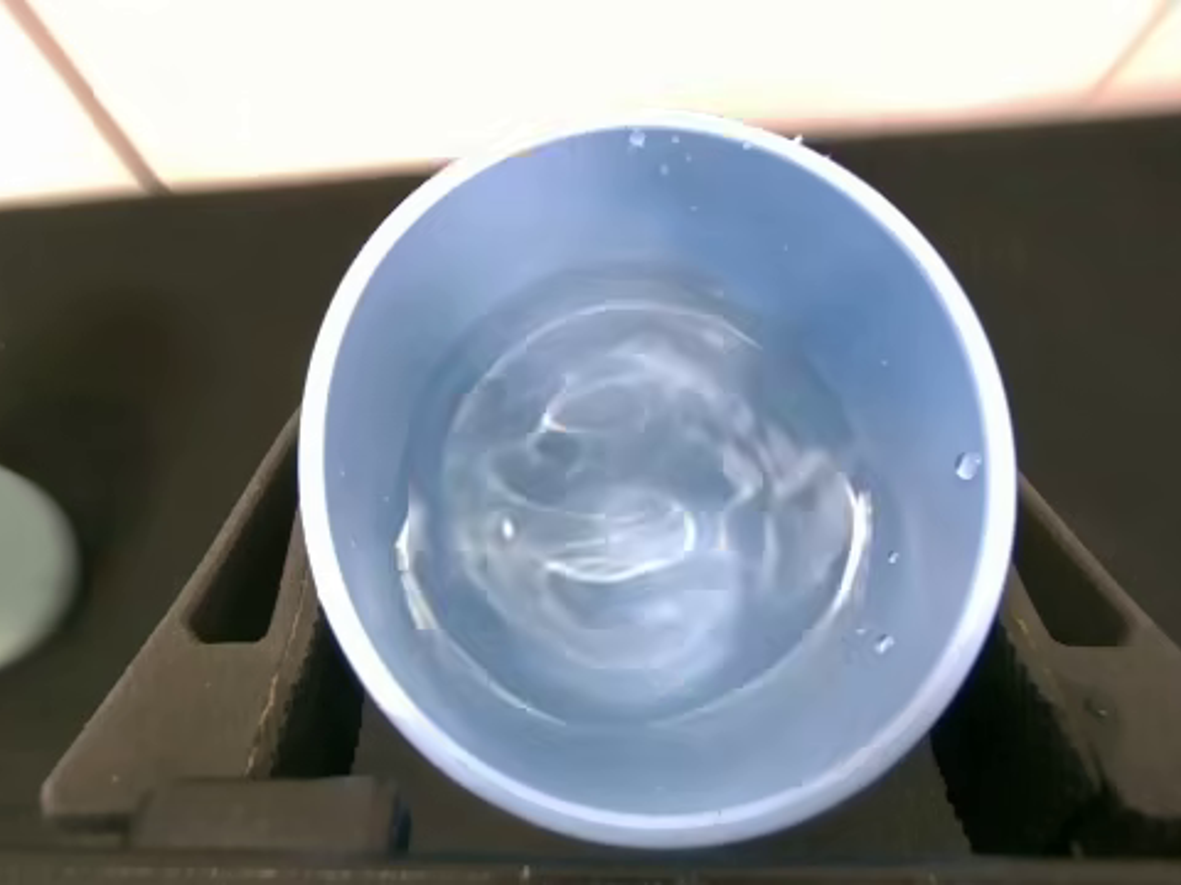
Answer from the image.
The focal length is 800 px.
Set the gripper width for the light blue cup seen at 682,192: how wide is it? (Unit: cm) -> 6.8 centimeters
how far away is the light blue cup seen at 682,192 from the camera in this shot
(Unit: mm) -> 93 millimeters
